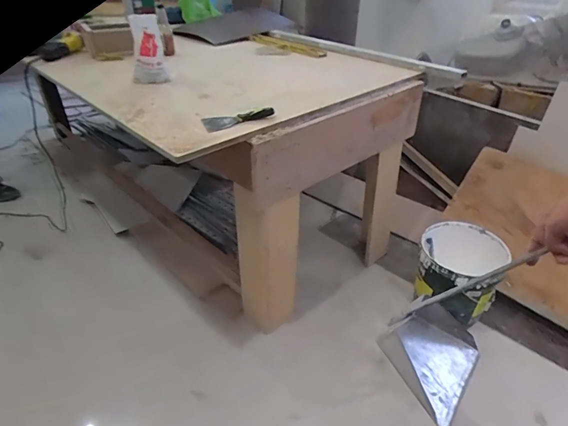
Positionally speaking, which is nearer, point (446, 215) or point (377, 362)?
point (377, 362)

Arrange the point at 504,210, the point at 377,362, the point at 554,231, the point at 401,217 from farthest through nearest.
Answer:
the point at 401,217, the point at 504,210, the point at 377,362, the point at 554,231

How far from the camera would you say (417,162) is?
200.6 cm

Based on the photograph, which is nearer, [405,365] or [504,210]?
[405,365]

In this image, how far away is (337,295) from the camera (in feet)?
5.454

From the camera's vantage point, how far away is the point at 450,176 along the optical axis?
6.961 ft

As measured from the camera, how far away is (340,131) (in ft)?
3.990

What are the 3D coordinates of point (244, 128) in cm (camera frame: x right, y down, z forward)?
(-10.2, -22.0, 103.3)

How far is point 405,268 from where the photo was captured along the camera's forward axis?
1830 mm

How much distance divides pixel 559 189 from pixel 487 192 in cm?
26.4

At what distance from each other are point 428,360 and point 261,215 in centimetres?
57.8

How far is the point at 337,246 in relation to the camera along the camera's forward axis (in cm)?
188.4

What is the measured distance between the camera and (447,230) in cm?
154.8

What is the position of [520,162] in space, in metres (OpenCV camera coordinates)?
(1.031, -0.221, 1.736)

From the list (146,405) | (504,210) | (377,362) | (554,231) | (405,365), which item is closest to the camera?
(554,231)

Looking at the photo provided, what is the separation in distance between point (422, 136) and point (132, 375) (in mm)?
1659

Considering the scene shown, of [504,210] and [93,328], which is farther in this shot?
[504,210]

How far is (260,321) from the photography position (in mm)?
1507

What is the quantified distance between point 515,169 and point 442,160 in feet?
1.321

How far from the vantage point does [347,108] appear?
1229mm

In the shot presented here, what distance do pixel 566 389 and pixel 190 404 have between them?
124.6cm

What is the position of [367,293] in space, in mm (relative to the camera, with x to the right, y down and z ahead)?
(354, 344, 1695)

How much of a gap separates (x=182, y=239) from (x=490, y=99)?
1602 millimetres
